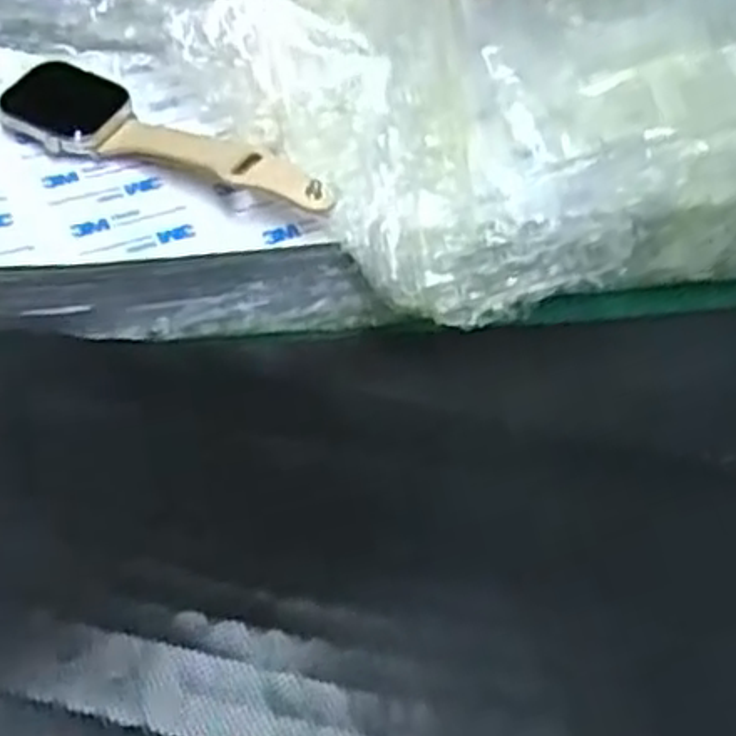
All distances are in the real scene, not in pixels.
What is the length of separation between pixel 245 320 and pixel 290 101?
0.079 meters

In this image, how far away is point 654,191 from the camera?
334mm

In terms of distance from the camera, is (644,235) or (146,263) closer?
(146,263)

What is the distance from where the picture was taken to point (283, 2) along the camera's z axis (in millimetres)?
357

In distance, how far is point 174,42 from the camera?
34.8 centimetres

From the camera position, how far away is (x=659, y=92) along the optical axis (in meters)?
0.374

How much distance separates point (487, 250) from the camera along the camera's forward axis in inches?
12.61

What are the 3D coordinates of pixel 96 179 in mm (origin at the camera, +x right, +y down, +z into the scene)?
(-94, -66, 339)

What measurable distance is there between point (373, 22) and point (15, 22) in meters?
0.138

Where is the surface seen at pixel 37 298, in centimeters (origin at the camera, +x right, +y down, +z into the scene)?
(-10.6, -2.3, 31.8)

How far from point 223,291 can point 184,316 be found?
16 mm

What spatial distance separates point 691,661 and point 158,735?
0.136m

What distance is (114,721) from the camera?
0.244m

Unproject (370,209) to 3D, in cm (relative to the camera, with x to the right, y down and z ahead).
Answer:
(0.1, -5.2, 31.9)

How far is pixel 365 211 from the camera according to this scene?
32.0 centimetres

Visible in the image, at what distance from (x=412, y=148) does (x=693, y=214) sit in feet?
0.332

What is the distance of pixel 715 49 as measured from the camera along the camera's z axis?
0.374 metres

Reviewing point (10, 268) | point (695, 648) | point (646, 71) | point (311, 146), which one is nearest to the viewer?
point (695, 648)

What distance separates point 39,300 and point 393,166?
4.82 inches

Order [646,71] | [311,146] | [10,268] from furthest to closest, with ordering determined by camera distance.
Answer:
[646,71] → [311,146] → [10,268]

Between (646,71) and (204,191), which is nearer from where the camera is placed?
(204,191)

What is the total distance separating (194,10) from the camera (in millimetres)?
358
